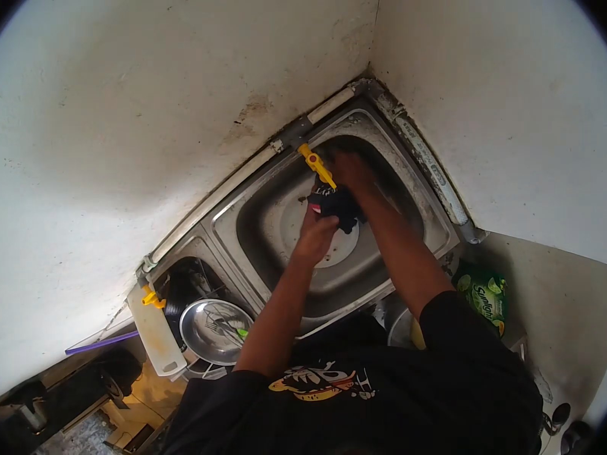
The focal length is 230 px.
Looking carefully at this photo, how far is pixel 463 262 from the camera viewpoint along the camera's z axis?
1.816 ft

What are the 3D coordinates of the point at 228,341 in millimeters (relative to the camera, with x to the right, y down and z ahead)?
(-220, 335, 601)

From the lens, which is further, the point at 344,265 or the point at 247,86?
the point at 344,265

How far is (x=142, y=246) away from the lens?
0.428 meters

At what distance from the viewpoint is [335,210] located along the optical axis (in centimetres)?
45.9

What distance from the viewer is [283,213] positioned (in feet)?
2.164

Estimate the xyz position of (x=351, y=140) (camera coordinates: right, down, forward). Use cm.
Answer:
(12.8, -23.1, 57.9)

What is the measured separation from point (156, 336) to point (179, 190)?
0.495m

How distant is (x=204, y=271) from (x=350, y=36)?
0.692 m

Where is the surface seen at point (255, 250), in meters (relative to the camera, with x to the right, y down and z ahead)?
(-0.125, 0.060, 0.604)

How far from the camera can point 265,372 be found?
1.071 feet

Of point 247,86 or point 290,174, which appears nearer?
point 247,86

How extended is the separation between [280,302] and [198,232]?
1.012ft

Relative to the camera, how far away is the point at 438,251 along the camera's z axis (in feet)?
1.559

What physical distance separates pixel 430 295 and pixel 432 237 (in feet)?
0.751

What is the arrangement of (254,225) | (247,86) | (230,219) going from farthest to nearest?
(254,225) → (230,219) → (247,86)

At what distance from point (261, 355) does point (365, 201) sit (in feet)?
1.093

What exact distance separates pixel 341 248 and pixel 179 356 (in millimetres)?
556

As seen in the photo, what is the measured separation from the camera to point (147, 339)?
0.562 m

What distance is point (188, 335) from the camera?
555mm

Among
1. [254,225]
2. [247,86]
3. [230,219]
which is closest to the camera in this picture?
[247,86]

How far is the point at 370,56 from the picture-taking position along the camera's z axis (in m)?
0.328

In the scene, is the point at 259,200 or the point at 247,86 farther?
the point at 259,200
